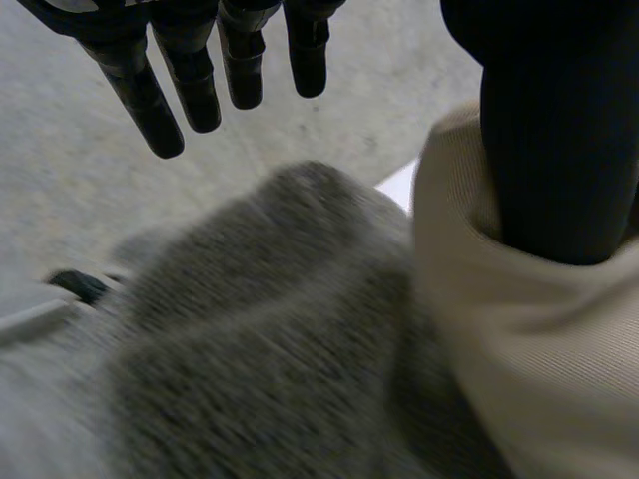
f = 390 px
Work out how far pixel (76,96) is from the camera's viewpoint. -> 47.5 cm
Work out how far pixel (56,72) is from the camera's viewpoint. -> 46.4 cm
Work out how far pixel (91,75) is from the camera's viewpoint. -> 48.2 cm
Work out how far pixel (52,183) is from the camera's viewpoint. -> 47.0 cm
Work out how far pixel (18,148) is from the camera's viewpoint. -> 45.1 cm
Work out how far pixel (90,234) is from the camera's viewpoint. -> 49.4 cm
